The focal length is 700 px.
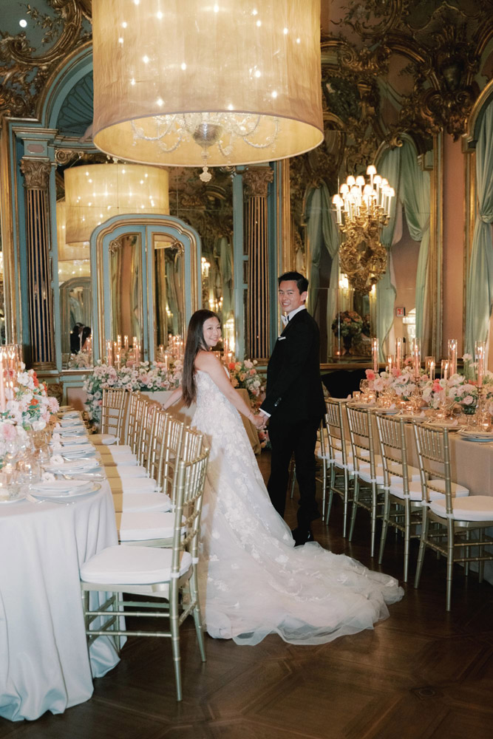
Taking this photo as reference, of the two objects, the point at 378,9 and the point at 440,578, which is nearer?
the point at 440,578

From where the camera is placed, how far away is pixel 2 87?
939 cm

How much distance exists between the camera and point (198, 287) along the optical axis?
1037 centimetres

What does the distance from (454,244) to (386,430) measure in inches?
273

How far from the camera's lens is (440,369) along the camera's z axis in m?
11.0

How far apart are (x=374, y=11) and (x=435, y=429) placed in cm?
850

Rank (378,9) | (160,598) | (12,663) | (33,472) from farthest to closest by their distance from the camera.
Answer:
(378,9) > (160,598) > (33,472) > (12,663)

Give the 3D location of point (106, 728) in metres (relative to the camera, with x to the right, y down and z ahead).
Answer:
(-0.55, 1.42, 2.77)

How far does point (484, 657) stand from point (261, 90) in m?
3.00

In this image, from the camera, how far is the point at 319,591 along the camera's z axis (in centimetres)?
393

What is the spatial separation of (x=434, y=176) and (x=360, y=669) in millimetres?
9182

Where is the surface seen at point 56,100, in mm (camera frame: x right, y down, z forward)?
(-2614, -3707, 9672)

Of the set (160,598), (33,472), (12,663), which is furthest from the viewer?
(160,598)

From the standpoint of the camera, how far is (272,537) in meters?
4.46

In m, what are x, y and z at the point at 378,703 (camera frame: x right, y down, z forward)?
(0.55, 1.39, 2.93)

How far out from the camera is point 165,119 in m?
4.38

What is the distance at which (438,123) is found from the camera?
10727mm

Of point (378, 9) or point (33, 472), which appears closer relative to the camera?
point (33, 472)

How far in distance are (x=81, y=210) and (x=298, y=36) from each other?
6.85 meters

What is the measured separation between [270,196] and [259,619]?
8.00 m

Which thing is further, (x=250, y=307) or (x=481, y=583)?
(x=250, y=307)

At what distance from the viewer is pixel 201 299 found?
1038 centimetres

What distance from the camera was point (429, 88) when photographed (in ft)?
35.1
